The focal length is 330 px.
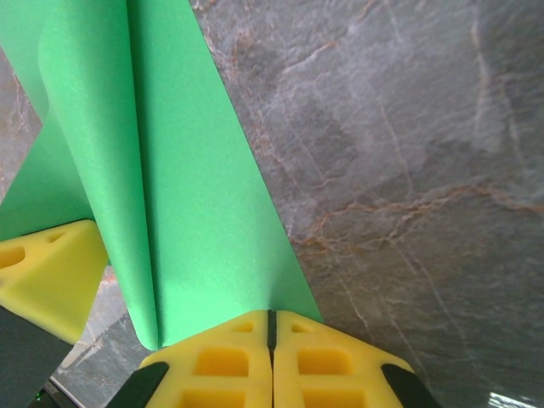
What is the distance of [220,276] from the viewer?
10.1cm

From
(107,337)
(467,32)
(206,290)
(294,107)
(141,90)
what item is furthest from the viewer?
(107,337)

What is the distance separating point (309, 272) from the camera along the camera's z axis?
0.079m

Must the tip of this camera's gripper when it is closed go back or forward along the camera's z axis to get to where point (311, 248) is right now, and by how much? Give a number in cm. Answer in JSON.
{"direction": "back", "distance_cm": 1.7}

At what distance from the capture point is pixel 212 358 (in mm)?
70

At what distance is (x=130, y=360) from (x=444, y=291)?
0.188 metres

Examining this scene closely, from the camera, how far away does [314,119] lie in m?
0.064

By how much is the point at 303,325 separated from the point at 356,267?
0.069 feet

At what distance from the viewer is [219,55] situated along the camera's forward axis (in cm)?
7.2

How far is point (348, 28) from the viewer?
54 millimetres

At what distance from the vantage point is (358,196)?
0.064 meters

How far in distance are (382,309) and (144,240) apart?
0.080 meters

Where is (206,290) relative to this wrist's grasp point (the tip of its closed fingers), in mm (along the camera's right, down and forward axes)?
(-23, -6, 15)

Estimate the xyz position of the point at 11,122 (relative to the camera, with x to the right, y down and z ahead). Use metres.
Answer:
(-0.131, -0.039, 0.163)

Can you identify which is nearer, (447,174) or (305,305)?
(447,174)

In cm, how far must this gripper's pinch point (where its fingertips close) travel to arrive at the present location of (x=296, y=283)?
1.9

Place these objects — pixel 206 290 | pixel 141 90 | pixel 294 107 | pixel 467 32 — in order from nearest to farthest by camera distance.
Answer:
pixel 467 32, pixel 294 107, pixel 141 90, pixel 206 290

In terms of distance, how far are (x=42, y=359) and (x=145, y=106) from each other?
0.289 feet

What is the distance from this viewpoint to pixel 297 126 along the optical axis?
66 mm

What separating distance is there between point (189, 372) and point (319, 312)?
0.113 ft

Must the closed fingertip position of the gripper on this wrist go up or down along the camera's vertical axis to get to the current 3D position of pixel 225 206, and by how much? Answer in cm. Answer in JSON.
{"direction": "up", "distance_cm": 3.4}

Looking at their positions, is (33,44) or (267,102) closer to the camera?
(267,102)

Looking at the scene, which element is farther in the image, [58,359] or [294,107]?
[58,359]

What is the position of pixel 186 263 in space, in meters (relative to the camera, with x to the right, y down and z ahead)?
(-0.029, 0.020, 0.108)

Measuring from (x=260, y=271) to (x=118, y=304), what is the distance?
4.45 inches

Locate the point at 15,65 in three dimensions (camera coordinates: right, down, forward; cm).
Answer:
(-10.3, -5.4, 13.1)

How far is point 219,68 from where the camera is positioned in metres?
0.073
